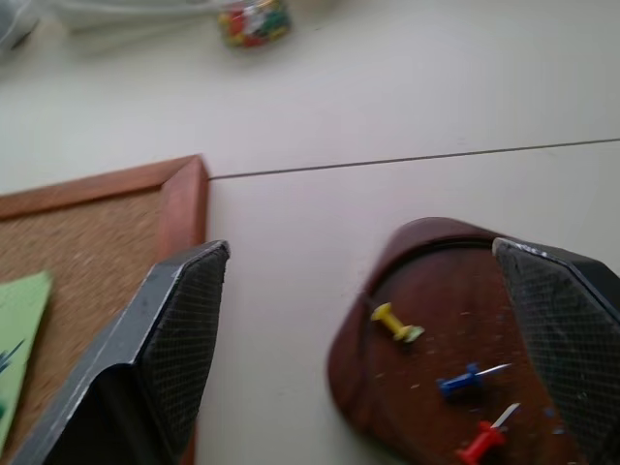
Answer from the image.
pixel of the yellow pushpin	(396, 325)
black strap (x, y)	Not in frame.
